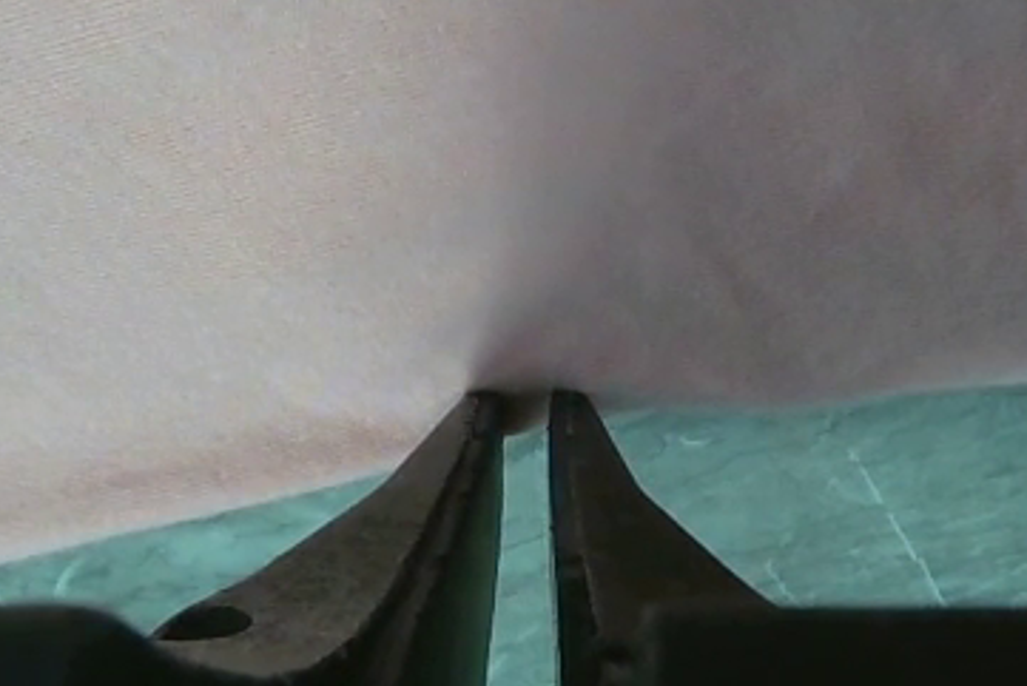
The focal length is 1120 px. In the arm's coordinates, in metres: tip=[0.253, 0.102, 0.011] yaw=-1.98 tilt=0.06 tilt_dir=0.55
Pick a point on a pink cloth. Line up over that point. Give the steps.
Pink cloth: pixel (214, 32)
Where the gripper would land: (523, 410)
Error right in the picture ≈ -0.027 m
Error up in the picture ≈ 0.060 m
Picture right, in the arm's axes = (cos(yaw), sin(yaw)) = (cos(-1.98), sin(-1.98)) = (-0.398, -0.917)
Picture up, in the arm's axes = (-sin(yaw), cos(yaw)) = (0.917, -0.398)
Move = error right × picture right + error up × picture up = -0.027 × (-0.398, -0.917) + 0.060 × (0.917, -0.398) = (0.066, 0.001) m
Target = tip + move = (0.253, 0.102) + (0.066, 0.001) = (0.319, 0.103) m
Length of the move = √(0.066² + 0.001²) = 0.066 m
Lined up already (within 0.02 m)? 0.066 ≥ 0.02, so no
